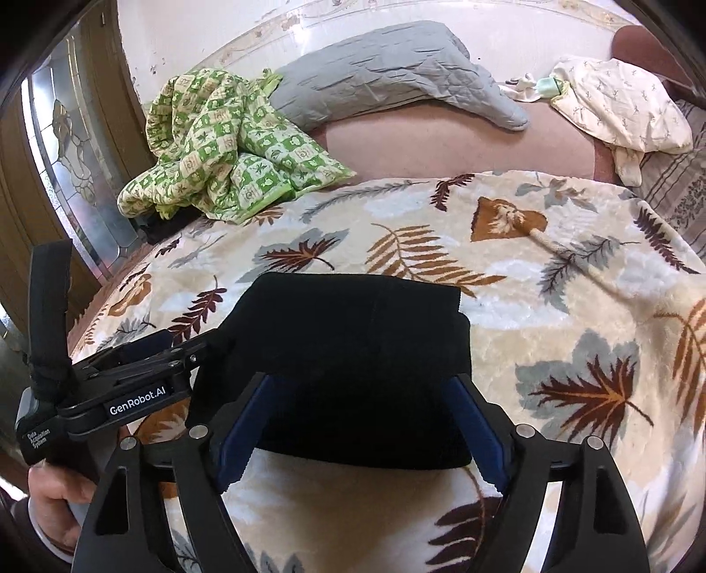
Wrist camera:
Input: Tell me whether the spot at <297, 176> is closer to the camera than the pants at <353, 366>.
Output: No.
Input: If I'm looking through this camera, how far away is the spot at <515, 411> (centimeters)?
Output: 16.5
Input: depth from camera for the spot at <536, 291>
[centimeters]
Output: 24.0
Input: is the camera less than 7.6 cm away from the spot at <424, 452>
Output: No.
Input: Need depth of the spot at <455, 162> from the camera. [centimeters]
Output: 49.1
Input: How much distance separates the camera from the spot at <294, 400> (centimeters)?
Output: 16.7
